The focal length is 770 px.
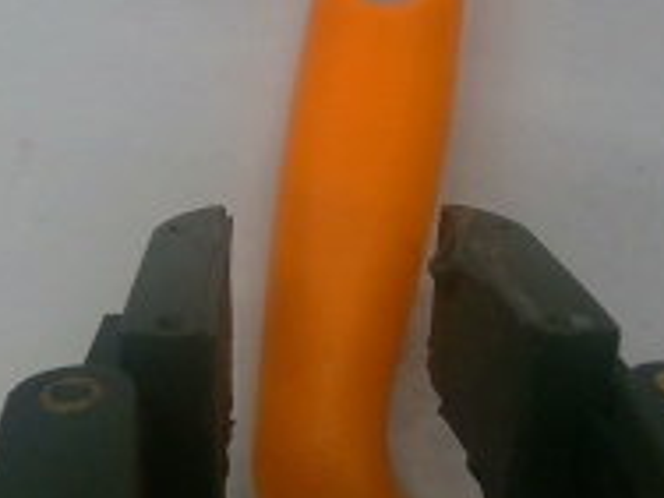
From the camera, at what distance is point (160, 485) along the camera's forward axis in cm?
7.7

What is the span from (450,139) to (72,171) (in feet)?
0.21

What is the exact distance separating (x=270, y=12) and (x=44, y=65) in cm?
4.2

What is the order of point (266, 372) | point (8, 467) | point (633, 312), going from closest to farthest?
point (8, 467), point (266, 372), point (633, 312)

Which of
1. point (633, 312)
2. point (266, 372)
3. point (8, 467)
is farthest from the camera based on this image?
point (633, 312)

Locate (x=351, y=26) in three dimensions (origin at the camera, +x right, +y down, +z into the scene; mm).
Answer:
(3, -34, 121)

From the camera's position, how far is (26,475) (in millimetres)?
60

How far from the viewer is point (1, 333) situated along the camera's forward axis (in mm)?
126

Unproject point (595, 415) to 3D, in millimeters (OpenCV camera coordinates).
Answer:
(25, 16, 75)

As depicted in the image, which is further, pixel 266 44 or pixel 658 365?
pixel 266 44

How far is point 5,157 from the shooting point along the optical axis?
13.4 cm

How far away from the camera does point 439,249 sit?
0.10 meters

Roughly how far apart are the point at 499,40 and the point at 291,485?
8.4 cm

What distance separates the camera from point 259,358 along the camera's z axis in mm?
102

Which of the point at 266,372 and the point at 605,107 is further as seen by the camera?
the point at 605,107

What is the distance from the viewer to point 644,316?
0.12 m

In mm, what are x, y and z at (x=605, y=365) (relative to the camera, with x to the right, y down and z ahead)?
(26, 11, 74)

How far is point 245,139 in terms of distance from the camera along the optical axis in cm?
13.3

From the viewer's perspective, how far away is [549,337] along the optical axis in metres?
0.07

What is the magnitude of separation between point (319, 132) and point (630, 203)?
5.2cm

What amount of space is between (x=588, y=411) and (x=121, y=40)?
0.10m

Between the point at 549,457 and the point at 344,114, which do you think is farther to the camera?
the point at 344,114
